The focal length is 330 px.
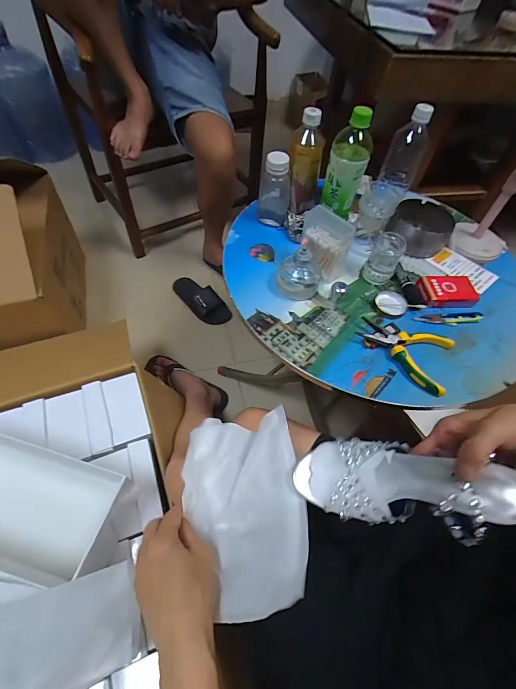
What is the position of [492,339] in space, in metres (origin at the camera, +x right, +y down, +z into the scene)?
(0.388, -0.008, 0.544)

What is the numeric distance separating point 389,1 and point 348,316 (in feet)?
2.614

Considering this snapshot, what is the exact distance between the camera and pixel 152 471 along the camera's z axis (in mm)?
560

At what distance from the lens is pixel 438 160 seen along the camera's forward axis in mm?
1490

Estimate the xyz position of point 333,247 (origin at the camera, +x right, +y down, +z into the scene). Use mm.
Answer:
(122, -156, 529)

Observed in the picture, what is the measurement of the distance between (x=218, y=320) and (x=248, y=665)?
0.854 meters

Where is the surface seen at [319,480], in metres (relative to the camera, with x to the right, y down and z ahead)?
(0.071, 0.156, 0.380)

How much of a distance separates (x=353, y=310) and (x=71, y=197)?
1303 mm

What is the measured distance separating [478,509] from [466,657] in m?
0.124

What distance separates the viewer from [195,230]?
1.322 m

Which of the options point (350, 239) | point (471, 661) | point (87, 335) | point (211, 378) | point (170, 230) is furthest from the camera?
point (170, 230)

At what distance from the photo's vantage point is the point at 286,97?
205.9cm

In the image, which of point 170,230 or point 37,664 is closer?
point 37,664

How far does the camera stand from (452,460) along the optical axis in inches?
13.69

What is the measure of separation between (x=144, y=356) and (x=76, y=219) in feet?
2.094

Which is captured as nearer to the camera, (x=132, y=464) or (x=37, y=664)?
(x=37, y=664)

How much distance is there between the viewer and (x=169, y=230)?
1.258 meters

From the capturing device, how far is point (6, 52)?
1290 millimetres

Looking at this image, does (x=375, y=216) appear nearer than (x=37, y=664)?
No

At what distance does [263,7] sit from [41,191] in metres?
1.058

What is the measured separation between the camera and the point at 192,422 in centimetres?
70.6

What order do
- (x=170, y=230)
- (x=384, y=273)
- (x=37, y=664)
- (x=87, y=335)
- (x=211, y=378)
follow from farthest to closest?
(x=170, y=230)
(x=211, y=378)
(x=87, y=335)
(x=384, y=273)
(x=37, y=664)

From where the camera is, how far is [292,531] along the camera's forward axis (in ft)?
1.161
